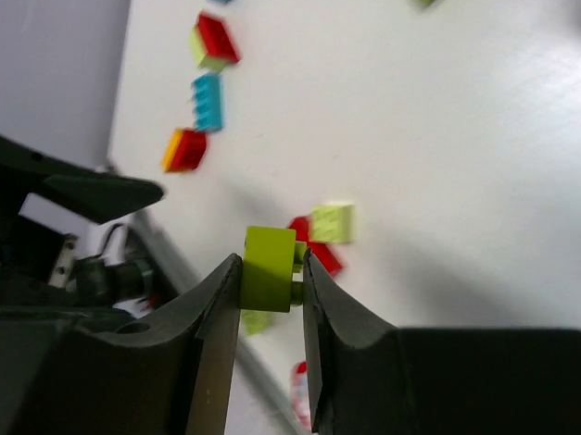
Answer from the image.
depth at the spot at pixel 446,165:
259mm
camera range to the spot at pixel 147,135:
594mm
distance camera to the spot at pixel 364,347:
41mm
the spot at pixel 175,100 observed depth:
523mm
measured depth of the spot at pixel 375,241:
303mm
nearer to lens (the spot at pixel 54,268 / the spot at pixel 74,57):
the spot at pixel 54,268
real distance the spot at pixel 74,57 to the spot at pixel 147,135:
210mm
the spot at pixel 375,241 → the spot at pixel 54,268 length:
245mm
